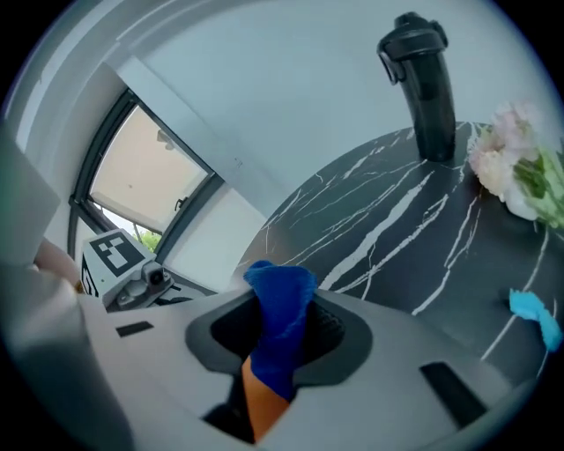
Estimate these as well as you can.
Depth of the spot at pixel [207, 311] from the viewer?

2.3 inches.

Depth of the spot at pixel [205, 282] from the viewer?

33.6 inches.

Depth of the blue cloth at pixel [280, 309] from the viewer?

3.0 inches.

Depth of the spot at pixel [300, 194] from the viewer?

13.3 inches.

